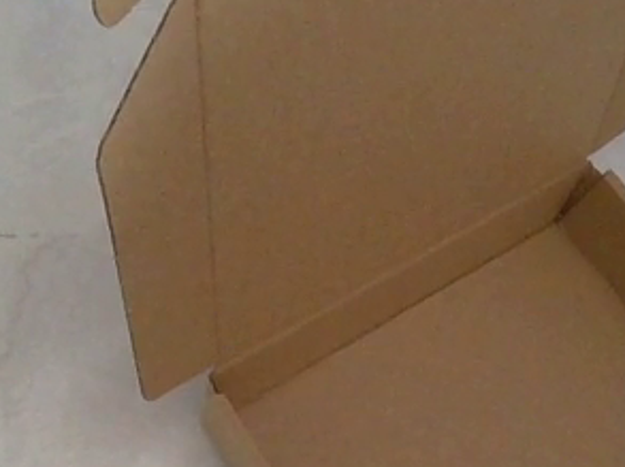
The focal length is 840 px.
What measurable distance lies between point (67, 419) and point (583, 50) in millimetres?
221

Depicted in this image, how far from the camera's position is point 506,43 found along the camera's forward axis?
10.27 inches

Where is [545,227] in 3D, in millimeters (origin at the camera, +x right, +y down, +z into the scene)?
(107, -2, 387)

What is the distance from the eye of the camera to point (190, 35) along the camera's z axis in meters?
0.180

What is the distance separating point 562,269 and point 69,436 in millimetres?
227

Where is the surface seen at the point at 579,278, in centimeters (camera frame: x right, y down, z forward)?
(12.2, 2.1, 38.3)

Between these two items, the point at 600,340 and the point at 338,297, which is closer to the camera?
the point at 338,297

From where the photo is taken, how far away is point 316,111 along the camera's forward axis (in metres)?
0.223

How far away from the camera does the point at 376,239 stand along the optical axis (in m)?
0.290

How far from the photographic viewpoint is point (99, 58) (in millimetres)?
360

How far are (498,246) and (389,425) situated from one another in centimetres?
9.5

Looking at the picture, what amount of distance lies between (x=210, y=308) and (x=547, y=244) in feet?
0.647

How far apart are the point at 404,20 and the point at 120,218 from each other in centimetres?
9.0

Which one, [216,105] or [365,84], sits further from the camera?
[365,84]

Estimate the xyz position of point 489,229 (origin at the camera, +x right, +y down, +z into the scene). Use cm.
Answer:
(7.2, -0.1, 34.6)

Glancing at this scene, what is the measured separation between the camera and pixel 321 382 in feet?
1.068

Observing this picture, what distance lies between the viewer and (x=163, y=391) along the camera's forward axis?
0.256m

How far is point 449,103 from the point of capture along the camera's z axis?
26.3 cm

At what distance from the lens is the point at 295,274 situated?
0.269m

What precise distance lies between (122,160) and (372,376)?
0.177 metres

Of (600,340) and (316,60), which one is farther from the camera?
(600,340)

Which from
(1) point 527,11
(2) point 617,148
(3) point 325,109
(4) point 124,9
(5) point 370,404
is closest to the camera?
(4) point 124,9

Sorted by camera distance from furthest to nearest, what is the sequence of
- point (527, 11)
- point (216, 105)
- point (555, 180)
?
1. point (555, 180)
2. point (527, 11)
3. point (216, 105)
